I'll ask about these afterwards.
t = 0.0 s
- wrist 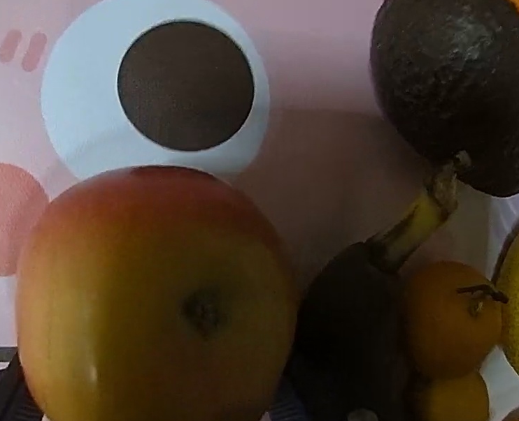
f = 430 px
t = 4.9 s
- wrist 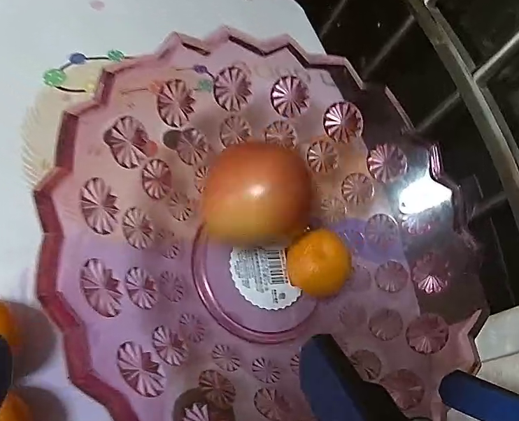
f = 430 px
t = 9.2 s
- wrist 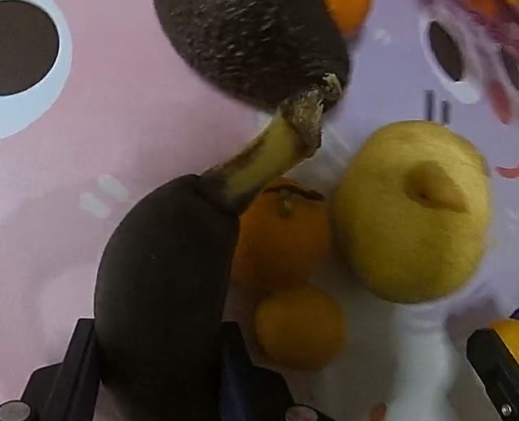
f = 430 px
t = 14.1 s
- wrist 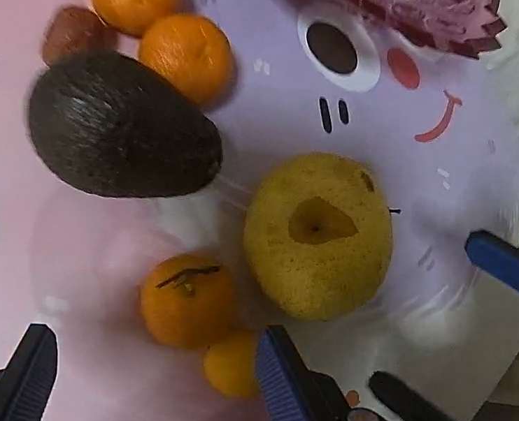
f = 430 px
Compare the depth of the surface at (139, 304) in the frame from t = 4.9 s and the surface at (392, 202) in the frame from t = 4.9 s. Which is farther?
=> My answer is the surface at (392, 202) in the frame from t = 4.9 s.
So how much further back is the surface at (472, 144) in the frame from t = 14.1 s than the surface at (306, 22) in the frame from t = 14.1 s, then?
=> About 60 mm further away.
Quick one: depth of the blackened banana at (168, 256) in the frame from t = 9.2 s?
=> It's roughly 89 mm from the lens.
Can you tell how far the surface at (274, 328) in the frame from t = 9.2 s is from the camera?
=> Close to 144 mm.
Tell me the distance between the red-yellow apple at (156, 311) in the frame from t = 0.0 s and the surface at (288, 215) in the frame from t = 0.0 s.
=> They're about 74 mm apart.
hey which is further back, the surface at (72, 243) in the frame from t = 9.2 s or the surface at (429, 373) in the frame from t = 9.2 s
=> The more distant is the surface at (429, 373) in the frame from t = 9.2 s.
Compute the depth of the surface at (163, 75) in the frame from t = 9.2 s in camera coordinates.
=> Roughly 155 mm from the viewpoint.
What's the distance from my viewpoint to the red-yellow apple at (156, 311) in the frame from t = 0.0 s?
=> Estimated at 66 mm.
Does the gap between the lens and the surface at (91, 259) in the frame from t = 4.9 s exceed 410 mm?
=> no
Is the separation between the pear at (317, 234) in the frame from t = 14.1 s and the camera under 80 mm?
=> no
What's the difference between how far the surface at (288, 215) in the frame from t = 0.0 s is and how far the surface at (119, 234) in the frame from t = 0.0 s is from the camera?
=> My estimate is 66 mm.
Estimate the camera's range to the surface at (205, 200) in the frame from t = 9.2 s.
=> Roughly 95 mm from the viewpoint.
